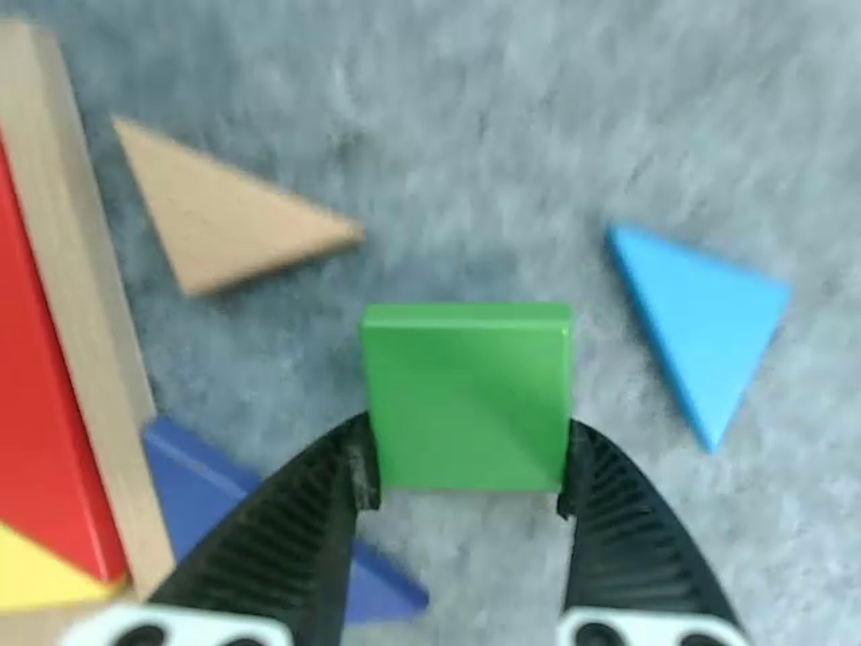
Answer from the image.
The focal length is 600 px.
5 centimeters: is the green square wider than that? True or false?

false

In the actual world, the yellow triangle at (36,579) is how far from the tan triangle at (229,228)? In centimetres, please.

8.0 centimeters

